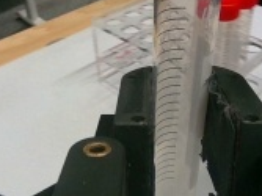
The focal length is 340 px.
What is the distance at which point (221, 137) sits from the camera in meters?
0.082

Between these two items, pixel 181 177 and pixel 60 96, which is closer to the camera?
pixel 181 177

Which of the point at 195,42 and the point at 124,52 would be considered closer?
the point at 195,42

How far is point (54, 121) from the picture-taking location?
0.322 m

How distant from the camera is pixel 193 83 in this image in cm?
8.2

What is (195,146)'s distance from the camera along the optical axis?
3.72 inches

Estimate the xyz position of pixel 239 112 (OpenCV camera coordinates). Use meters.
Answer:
(0.025, 0.003, 0.077)

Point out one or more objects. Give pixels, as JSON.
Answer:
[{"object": "clear plastic rack", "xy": [129, 38]}]

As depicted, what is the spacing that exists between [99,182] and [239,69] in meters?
0.210

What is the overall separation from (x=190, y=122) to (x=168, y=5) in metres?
0.032

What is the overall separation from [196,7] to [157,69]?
0.062ft

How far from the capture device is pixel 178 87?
8.3 centimetres

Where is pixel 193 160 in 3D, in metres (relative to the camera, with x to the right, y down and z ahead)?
(0.018, 0.018, 0.097)

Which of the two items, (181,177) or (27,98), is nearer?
(181,177)

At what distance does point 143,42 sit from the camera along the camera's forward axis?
29.4 cm

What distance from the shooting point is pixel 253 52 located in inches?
10.76

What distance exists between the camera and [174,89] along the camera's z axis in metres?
0.084

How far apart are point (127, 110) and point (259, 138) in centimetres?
3.1
